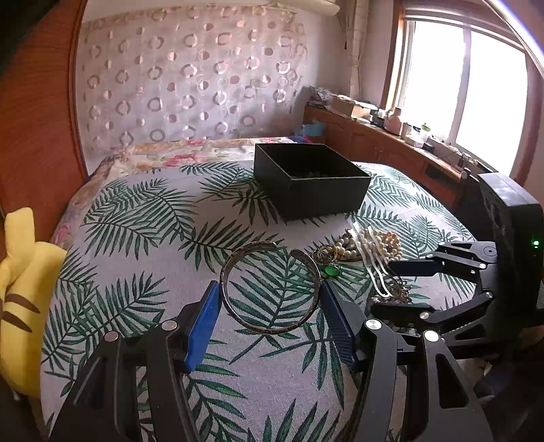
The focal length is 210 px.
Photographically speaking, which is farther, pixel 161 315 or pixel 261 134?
pixel 261 134

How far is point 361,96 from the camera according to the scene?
5.708ft

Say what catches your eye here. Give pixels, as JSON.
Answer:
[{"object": "silver cuff bangle", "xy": [270, 286]}]

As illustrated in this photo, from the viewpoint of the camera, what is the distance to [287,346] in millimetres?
139

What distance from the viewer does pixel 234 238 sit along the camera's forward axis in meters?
0.222

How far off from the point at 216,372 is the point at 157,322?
0.061m

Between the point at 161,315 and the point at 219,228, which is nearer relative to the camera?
the point at 161,315

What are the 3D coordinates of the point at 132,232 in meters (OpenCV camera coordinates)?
(-0.165, 0.001, 0.208)

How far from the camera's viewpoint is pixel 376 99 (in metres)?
1.592

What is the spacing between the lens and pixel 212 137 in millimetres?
1926

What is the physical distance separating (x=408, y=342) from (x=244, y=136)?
226.7 centimetres

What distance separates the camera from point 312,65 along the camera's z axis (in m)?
1.725

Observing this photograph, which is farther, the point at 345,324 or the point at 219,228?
the point at 219,228

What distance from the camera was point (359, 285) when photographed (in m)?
0.189

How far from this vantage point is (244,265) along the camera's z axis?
0.640ft

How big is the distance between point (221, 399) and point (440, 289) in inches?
10.09

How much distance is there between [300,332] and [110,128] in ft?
7.388

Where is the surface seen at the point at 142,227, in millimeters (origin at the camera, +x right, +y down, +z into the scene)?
(-154, -4, 216)
